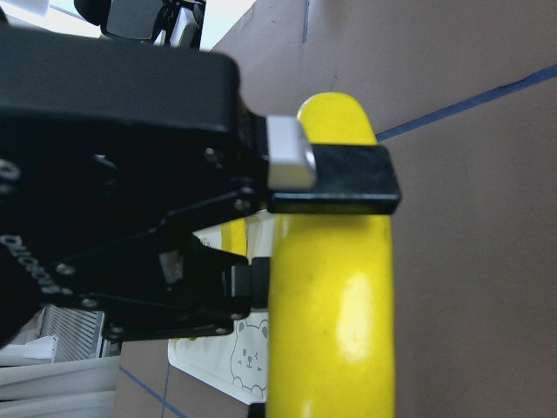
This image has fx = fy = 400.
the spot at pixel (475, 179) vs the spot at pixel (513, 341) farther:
the spot at pixel (475, 179)
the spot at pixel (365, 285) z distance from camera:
133 mm
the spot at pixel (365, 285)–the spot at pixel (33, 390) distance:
1733 mm
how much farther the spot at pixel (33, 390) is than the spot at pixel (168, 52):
1352 mm
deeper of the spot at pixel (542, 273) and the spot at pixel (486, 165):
the spot at pixel (486, 165)
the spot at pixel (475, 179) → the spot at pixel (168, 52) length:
304 mm
